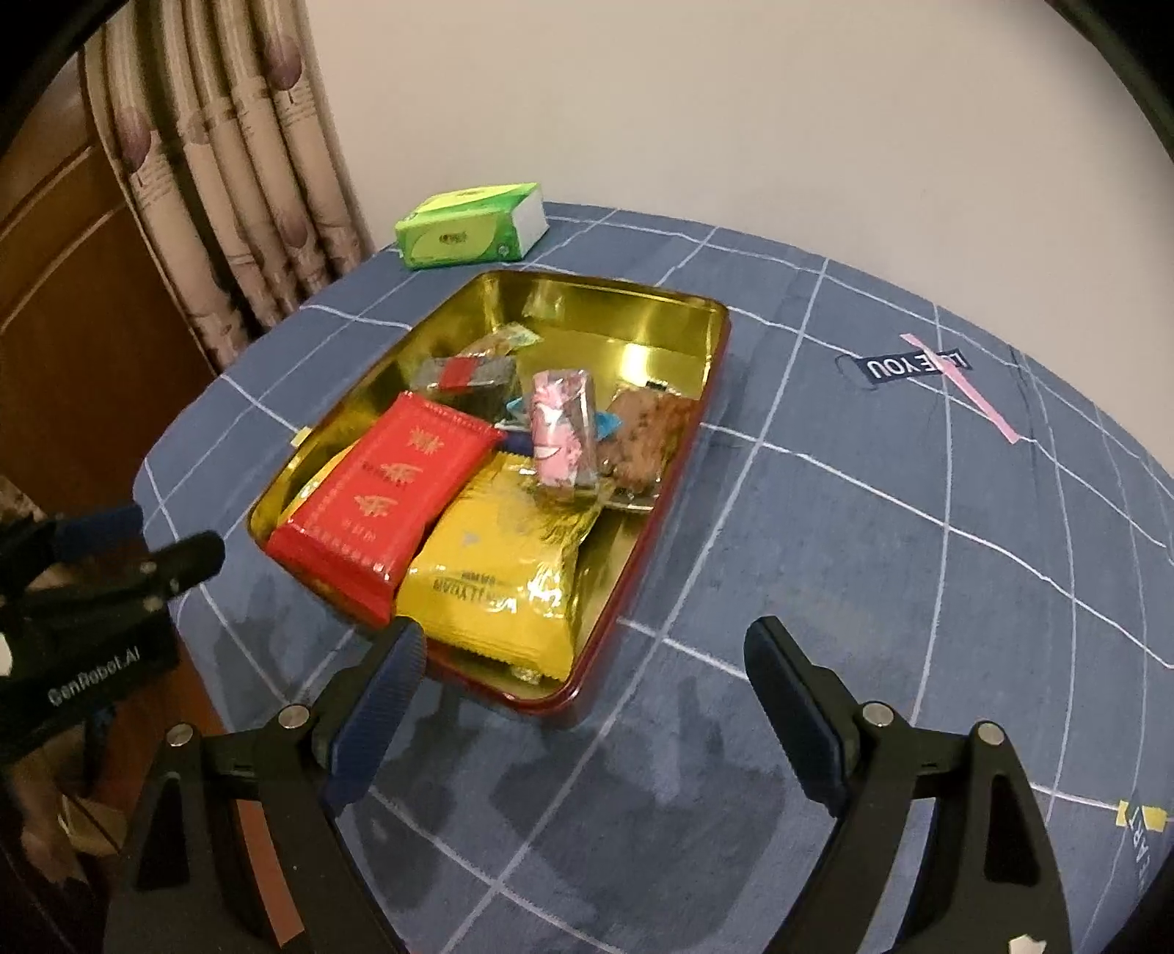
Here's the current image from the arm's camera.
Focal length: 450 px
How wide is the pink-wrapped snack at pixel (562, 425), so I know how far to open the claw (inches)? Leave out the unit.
1.0
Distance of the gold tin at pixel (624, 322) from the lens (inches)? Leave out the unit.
11.2
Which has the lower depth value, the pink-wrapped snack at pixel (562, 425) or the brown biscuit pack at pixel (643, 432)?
pink-wrapped snack
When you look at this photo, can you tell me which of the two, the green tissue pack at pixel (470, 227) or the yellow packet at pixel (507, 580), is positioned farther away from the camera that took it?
green tissue pack
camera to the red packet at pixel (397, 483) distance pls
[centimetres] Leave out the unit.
18.1
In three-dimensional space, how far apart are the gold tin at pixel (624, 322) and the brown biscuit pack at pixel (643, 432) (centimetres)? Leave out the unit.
11.5
